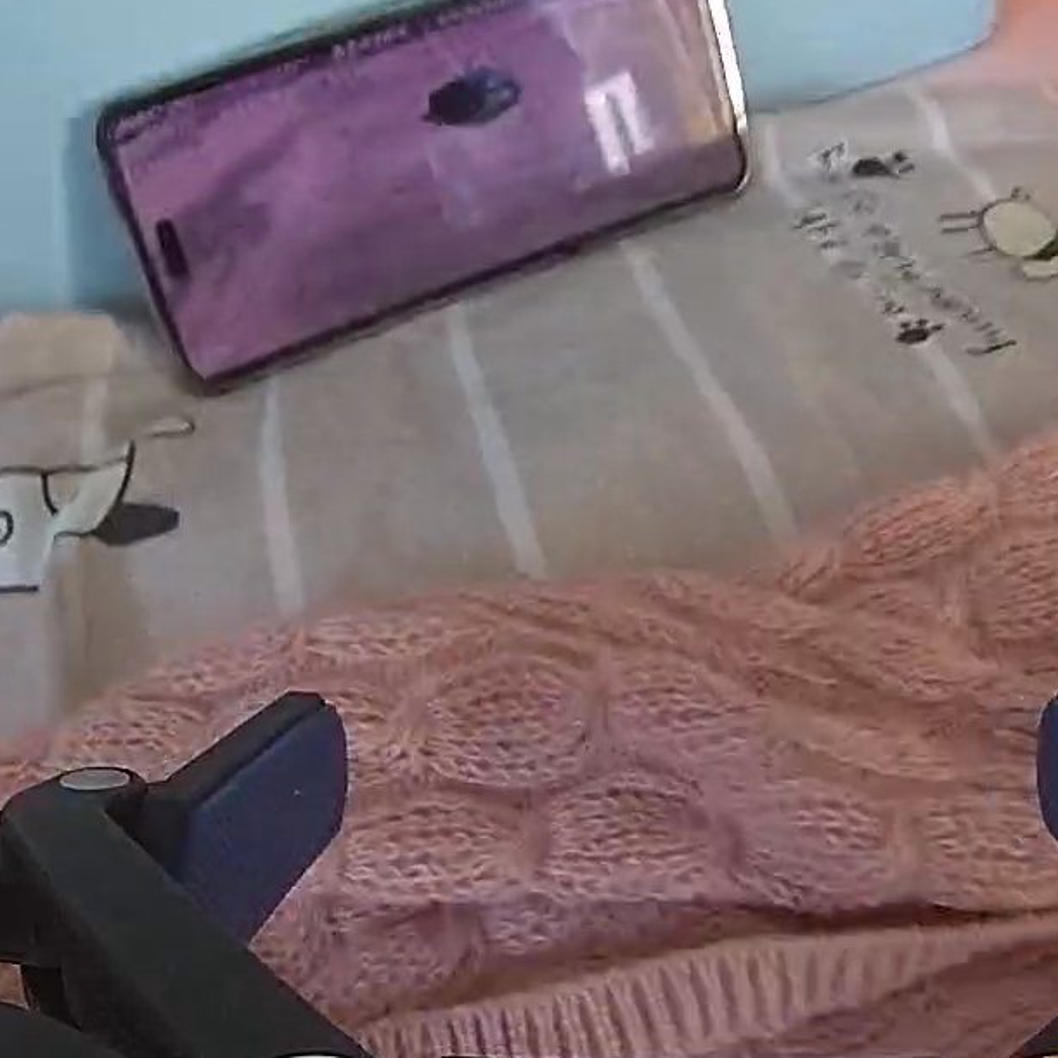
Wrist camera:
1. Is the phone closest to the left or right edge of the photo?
left
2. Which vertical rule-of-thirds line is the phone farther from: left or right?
right
